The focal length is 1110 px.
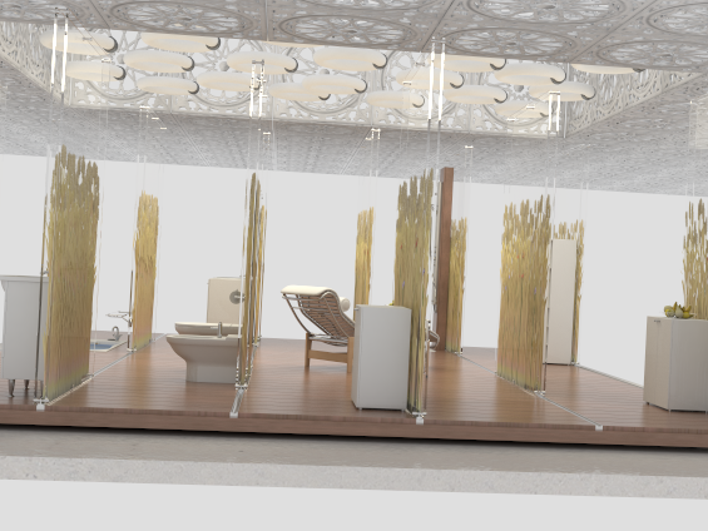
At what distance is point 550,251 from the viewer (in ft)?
30.8

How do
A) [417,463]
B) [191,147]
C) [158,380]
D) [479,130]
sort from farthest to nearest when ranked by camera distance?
[191,147] > [479,130] > [158,380] > [417,463]

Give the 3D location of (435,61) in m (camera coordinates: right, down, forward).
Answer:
(0.58, -1.45, 7.89)

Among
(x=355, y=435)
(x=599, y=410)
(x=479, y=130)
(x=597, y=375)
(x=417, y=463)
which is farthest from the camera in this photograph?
(x=479, y=130)

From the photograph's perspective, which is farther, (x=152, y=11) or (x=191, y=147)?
(x=191, y=147)

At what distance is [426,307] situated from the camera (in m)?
7.64

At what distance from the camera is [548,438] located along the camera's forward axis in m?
7.53

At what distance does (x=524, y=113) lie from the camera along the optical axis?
34.0 ft

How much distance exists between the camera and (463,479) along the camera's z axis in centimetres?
657

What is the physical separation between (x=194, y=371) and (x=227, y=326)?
2.57ft

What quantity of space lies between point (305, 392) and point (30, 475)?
2.82m

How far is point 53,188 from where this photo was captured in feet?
24.3

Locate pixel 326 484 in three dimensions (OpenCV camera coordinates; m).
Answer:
(-0.16, 1.28, 6.51)

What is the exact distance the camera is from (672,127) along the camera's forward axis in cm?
1242

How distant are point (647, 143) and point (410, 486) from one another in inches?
341

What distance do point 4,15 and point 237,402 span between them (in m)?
3.47

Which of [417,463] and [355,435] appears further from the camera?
[355,435]

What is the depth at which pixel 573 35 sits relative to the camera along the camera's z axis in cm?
810

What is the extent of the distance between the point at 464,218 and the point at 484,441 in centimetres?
651

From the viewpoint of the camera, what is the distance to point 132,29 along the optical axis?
348 inches

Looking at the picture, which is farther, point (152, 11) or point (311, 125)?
point (311, 125)

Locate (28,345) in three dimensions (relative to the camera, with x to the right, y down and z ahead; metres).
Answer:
(-2.22, 0.54, 7.71)

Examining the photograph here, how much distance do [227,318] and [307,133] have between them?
114 inches
